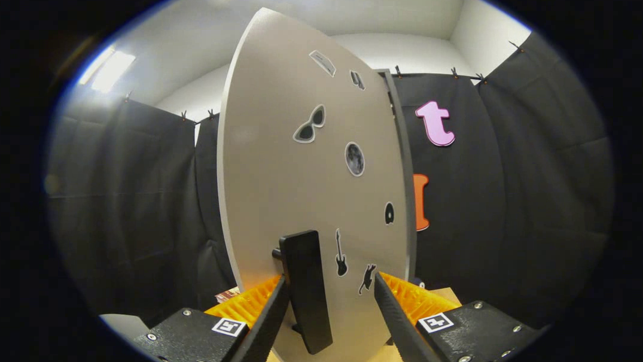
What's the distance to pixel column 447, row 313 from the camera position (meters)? ~0.057 meters
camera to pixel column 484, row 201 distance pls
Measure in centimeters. ~70.6 centimeters
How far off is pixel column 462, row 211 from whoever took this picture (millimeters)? ~746 millimeters
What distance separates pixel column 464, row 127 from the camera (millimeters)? ~776 millimeters
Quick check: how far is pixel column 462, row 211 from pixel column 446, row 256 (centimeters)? ~26.2 centimeters
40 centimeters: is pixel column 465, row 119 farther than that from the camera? yep
